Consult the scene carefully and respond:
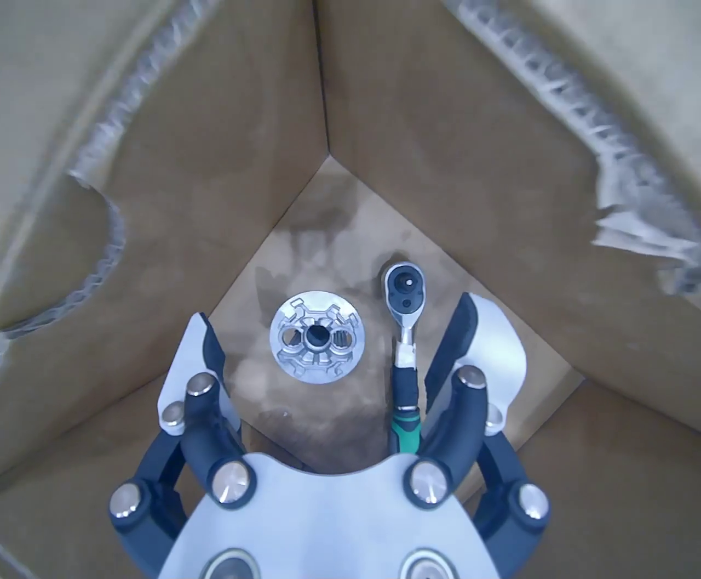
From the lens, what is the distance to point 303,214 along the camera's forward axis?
0.21 m

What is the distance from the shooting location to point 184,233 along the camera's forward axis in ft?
0.38

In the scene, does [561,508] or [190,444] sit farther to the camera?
[561,508]

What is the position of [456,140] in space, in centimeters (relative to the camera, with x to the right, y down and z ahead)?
(4.0, -5.3, 9.0)

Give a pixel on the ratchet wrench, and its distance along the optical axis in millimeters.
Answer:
[403,285], 192 millimeters

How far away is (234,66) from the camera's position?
3.00 inches

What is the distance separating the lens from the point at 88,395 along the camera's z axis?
0.439 ft

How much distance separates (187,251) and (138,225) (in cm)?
3.8

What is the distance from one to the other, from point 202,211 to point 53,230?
56mm

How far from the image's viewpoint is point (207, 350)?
0.10 meters

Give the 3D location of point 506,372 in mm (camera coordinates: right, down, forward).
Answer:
(50, 25, 79)

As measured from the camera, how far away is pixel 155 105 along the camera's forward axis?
0.07m

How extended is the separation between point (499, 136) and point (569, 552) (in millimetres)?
236

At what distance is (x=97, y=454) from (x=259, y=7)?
219 millimetres

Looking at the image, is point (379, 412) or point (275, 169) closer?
point (275, 169)

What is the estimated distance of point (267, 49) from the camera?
81 millimetres

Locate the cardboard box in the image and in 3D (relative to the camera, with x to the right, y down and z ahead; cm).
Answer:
(192,163), at (-5.3, -4.5, 9.1)

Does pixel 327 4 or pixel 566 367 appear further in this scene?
pixel 566 367

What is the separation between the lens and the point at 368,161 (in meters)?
0.16
